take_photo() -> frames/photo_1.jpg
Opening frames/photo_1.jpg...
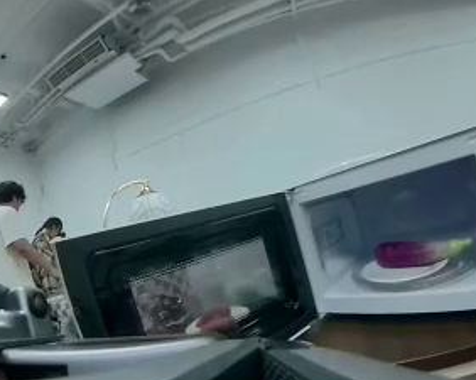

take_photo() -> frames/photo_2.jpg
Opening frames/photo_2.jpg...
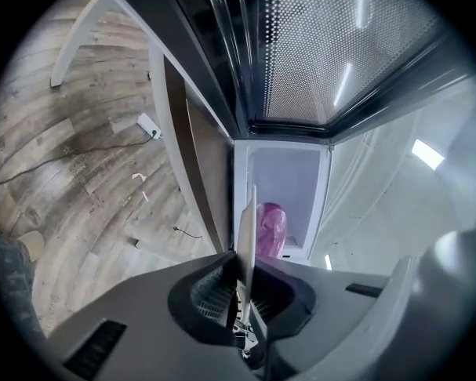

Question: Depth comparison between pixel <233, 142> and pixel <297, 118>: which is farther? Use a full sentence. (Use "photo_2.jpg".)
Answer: Ranking pixel <233, 142> and pixel <297, 118> by depth, the farther comes out as pixel <233, 142>.

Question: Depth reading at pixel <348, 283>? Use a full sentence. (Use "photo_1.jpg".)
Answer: From where the picture was taken, pixel <348, 283> is about 1.4 ft away.

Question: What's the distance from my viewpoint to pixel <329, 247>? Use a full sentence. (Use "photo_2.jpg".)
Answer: The image puts pixel <329, 247> at a depth of 9.5 ft.

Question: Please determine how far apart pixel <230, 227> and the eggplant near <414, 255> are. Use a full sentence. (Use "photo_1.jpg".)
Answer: The direct distance between pixel <230, 227> and the eggplant near <414, 255> works out to 1.0 ft.

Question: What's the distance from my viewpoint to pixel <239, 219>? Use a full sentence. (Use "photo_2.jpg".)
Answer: Pixel <239, 219> sits 1.0 ft from the camera.

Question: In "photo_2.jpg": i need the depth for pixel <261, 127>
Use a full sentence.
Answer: The scene depth at pixel <261, 127> is 0.6 ft.

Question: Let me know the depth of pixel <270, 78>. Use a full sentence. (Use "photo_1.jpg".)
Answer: Relative to the camera, pixel <270, 78> sits at a depth of 8.4 ft.

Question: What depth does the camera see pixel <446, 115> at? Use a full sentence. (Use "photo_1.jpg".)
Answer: Looking through the camera, pixel <446, 115> is about 6.4 ft away.

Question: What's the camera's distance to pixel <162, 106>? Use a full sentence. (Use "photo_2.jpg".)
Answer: The image puts pixel <162, 106> at a depth of 0.4 ft.

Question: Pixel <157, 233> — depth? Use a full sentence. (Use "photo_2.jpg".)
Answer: From the lens, pixel <157, 233> is about 2.9 ft away.

